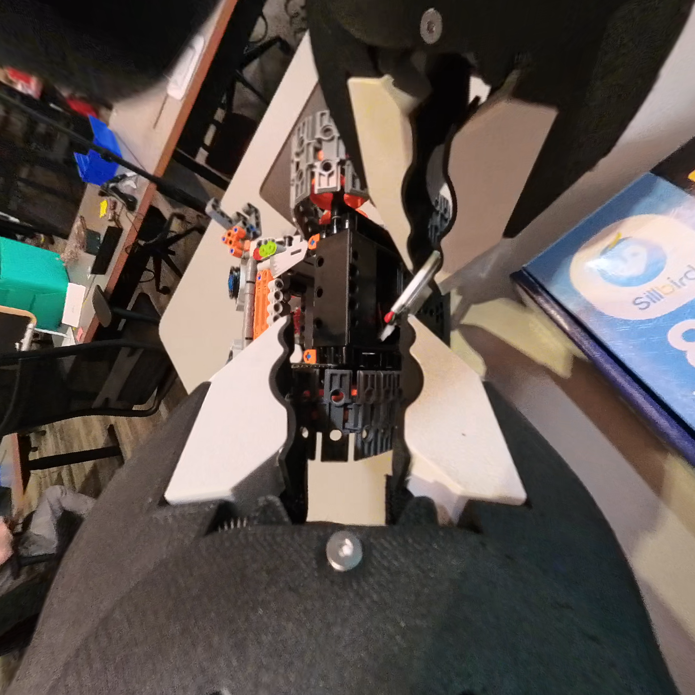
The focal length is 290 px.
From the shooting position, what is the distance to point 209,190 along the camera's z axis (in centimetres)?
201.7

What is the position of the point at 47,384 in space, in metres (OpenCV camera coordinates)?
(-1.126, 0.138, 1.094)

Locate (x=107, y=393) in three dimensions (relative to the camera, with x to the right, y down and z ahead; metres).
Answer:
(-1.137, 0.218, 1.380)

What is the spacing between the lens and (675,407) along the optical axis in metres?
0.117

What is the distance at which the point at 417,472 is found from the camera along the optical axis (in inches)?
2.69

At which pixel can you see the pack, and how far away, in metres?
[417, 289], 0.152 metres

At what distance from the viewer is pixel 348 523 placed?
0.255m

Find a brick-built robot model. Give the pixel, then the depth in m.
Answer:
(335, 286), 0.142 m

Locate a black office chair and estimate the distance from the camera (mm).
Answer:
(75,376), 1179 mm

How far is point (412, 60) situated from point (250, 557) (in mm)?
135

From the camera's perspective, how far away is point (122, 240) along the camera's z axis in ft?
4.302

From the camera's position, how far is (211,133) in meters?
1.823

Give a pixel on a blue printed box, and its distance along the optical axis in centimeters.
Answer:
(620, 300), 12.9 centimeters

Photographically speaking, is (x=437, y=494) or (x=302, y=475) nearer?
(x=437, y=494)

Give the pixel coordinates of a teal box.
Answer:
(30, 278)

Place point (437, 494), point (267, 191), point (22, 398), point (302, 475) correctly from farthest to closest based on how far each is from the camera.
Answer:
point (22, 398), point (267, 191), point (302, 475), point (437, 494)

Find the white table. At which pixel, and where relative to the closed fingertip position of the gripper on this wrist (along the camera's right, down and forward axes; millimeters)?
(199, 319), offset (-207, -23, 256)

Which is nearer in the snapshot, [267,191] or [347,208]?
[347,208]

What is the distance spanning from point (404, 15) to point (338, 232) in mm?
83

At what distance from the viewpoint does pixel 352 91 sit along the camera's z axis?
0.317 ft

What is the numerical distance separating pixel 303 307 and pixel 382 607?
15.3 cm

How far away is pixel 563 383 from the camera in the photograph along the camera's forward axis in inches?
7.22

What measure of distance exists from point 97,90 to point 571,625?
0.317 ft
